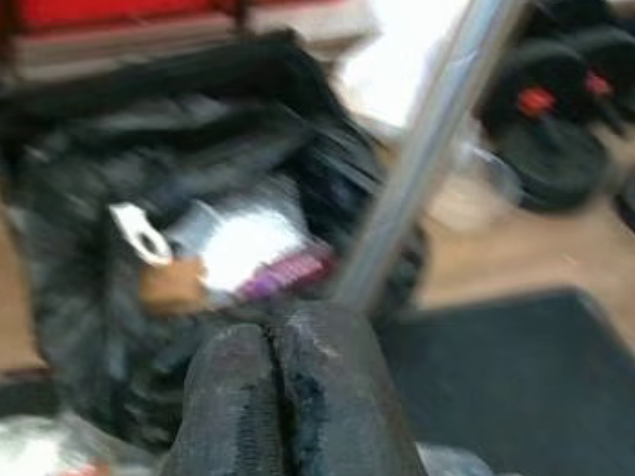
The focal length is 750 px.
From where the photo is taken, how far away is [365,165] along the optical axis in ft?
2.967

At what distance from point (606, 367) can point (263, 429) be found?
3.488 ft

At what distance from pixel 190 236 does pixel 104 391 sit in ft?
0.837

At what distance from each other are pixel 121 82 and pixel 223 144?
14.9 centimetres

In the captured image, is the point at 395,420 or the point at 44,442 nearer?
the point at 395,420

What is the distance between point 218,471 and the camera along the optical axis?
68mm

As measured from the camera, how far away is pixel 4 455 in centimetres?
79.2

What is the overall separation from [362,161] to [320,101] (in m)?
0.111

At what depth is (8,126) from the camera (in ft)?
2.689

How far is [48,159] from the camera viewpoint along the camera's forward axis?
0.839m

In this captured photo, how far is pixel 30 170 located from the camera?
2.663 ft

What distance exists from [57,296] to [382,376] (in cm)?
69.5

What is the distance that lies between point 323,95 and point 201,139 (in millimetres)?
169

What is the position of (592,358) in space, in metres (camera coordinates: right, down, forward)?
(0.375, 0.164, 1.053)

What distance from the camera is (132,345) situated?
0.730 meters

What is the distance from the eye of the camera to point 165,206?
0.896 meters

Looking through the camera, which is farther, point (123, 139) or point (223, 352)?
point (123, 139)

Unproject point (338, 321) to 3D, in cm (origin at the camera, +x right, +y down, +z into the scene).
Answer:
(0.3, 1.0, 8.7)

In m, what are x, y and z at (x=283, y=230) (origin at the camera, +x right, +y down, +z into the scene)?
(-0.042, -0.010, 0.939)

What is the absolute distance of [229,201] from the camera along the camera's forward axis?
0.923m
